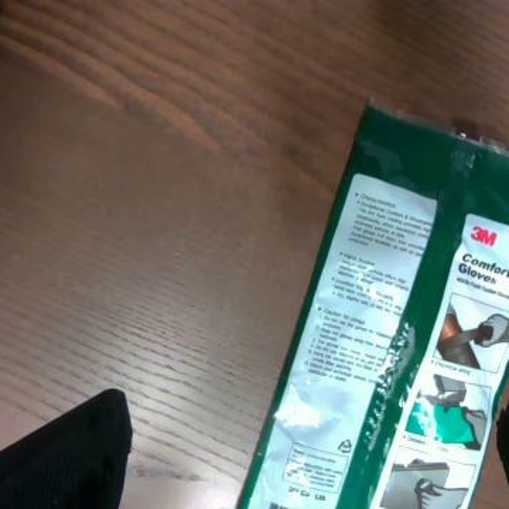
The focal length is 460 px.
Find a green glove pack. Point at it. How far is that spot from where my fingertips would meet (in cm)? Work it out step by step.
Where the fingertips would meet: at (307, 417), depth ≈ 9.5 cm
Green glove pack: at (451, 217), depth ≈ 26.3 cm
Ahead = object depth − fingertip depth = 26.3 − 9.5 = 16.8 cm
Right of the fingertips ≈ 8.1 cm
Down from the fingertips ≈ -5.6 cm
Straight-line distance = √(ahead² + right² + down²) = √(16.8² + 8.1² + (-5.6)²) = 19.5 cm
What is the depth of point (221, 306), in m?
0.266
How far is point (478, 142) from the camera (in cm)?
27.3
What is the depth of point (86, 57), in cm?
25.2
